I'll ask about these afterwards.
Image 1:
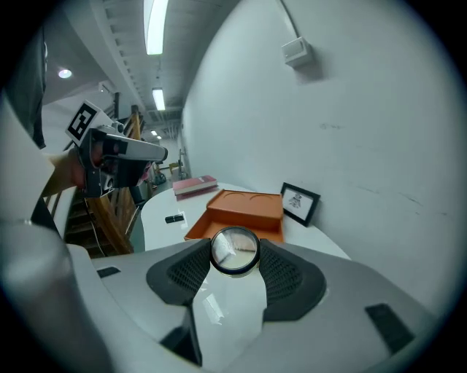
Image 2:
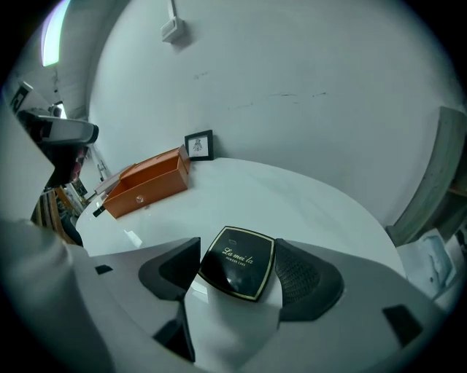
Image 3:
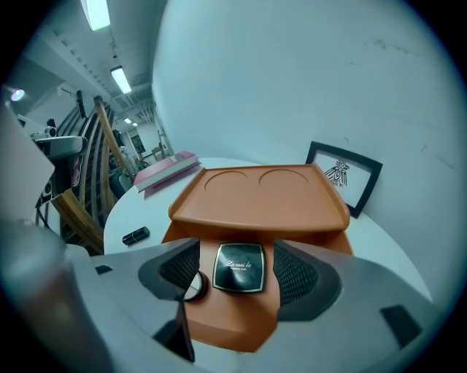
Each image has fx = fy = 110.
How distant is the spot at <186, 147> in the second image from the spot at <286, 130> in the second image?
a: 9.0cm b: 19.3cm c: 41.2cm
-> c: 41.2cm
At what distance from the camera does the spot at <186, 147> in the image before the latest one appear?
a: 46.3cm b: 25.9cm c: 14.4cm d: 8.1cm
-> a: 46.3cm
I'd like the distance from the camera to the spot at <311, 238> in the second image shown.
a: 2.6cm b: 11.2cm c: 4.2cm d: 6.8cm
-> b: 11.2cm
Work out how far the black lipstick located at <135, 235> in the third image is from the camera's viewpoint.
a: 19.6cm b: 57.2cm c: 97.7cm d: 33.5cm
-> a: 19.6cm
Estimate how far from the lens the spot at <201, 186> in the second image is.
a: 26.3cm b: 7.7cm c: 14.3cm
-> a: 26.3cm
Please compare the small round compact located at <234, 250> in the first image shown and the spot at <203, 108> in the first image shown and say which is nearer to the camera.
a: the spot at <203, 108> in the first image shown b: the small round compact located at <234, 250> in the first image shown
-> b: the small round compact located at <234, 250> in the first image shown
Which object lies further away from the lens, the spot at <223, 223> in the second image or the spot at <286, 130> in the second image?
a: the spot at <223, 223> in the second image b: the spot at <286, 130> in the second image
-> b: the spot at <286, 130> in the second image
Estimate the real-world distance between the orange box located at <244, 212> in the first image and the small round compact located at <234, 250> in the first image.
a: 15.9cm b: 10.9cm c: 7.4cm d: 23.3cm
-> d: 23.3cm
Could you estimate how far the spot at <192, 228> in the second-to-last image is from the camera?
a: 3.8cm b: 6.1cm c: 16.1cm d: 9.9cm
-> c: 16.1cm
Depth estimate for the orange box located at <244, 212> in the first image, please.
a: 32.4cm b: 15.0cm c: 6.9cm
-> a: 32.4cm
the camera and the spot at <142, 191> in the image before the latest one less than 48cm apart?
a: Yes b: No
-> a: Yes
